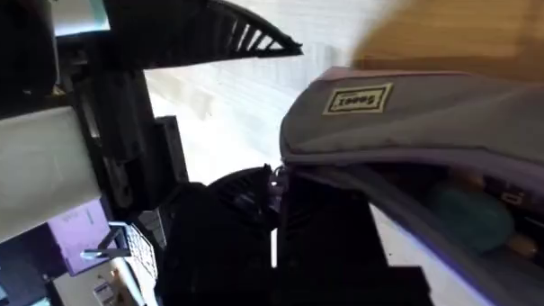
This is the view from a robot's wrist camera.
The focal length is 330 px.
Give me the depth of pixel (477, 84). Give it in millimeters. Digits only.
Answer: 190
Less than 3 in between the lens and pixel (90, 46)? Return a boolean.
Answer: false
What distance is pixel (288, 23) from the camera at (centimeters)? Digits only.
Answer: 28.6
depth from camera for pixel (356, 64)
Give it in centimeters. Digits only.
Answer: 25.2
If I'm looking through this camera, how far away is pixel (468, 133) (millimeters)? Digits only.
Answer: 175
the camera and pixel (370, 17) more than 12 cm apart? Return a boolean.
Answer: true
